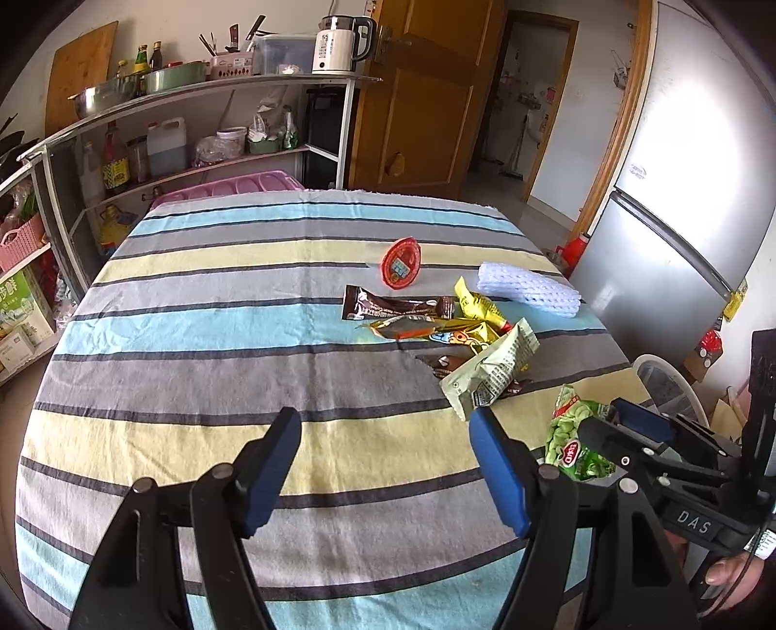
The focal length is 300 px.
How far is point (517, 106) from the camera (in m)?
2.47
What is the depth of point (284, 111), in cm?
90.9
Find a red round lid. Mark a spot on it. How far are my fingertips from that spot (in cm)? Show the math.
Where the fingertips would meet: pixel (383, 410), depth ≈ 13.1 cm
Red round lid: pixel (400, 265), depth ≈ 25.0 cm
Forward = object depth - fingertip depth = 25.0 - 13.1 = 11.9 cm
Right of the fingertips ≈ 1.4 cm
Down from the fingertips ≈ -9.2 cm
Distance = sqrt(forward^2 + right^2 + down^2) = sqrt(11.9^2 + 1.4^2 + (-9.2)^2) = 15.1 cm
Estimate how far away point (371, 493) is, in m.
0.14
